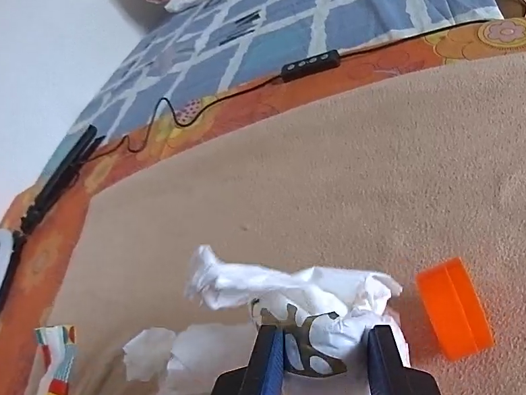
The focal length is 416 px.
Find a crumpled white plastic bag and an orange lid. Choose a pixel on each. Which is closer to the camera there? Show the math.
Crumpled white plastic bag: at (307, 288), depth ≈ 12.2 cm
Orange lid: at (454, 308), depth ≈ 16.1 cm
Compare the depths: 12.2 < 16.1
Closer: crumpled white plastic bag
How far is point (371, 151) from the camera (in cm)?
28.9
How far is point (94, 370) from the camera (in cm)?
27.4
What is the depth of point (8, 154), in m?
0.715
